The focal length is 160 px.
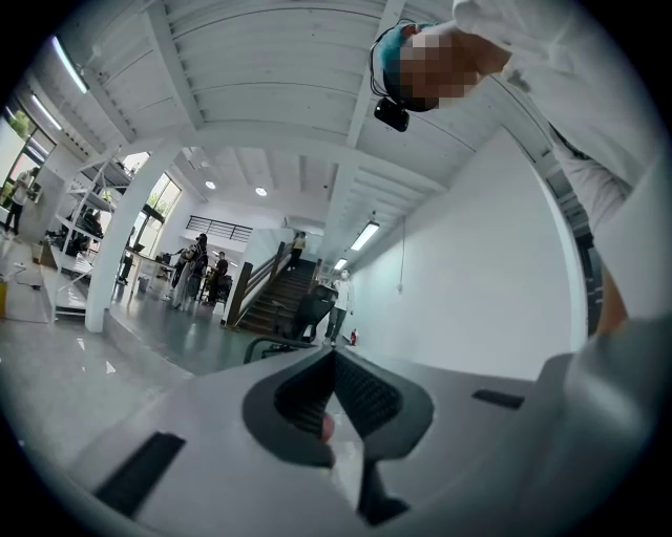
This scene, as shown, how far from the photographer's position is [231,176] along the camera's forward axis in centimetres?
498.6

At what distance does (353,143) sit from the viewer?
51.38 inches

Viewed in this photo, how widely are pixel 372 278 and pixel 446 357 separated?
241.4cm

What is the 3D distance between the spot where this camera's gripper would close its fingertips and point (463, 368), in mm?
1478

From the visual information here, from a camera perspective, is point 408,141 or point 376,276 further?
point 376,276

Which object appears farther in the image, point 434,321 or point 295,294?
point 295,294

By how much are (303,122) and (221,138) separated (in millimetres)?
1001

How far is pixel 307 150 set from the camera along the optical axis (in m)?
1.437

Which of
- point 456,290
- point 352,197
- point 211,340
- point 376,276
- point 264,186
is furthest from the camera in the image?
point 264,186

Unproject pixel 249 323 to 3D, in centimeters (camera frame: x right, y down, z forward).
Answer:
(-170.0, 107.9, 279.1)

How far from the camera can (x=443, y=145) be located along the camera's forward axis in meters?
1.202

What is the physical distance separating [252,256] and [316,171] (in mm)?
3478

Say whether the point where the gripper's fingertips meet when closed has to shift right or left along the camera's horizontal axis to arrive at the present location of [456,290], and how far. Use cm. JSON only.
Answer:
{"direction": "right", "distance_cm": 108.8}

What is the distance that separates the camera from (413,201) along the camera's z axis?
215.4 centimetres

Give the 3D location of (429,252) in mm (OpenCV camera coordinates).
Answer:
(1125, -198, 1741)

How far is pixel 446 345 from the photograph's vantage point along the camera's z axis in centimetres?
117.2

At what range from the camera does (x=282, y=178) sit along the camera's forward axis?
4934mm

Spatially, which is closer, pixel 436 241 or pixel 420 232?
pixel 436 241

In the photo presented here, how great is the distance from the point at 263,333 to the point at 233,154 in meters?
5.443

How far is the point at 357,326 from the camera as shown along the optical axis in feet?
12.039

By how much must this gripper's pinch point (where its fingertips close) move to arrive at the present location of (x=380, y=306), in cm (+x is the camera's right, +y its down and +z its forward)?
(78.8, 63.5, 264.2)

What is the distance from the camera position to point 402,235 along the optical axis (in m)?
2.516

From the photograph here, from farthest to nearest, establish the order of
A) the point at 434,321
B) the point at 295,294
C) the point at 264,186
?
the point at 264,186 > the point at 295,294 > the point at 434,321

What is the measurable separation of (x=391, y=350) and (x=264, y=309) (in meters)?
2.772

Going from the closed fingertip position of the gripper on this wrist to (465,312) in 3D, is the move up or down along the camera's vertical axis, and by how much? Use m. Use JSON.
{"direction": "down", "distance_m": 0.309}

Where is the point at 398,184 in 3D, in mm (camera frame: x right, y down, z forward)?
(838, -1144, 1912)

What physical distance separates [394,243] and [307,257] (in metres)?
4.092
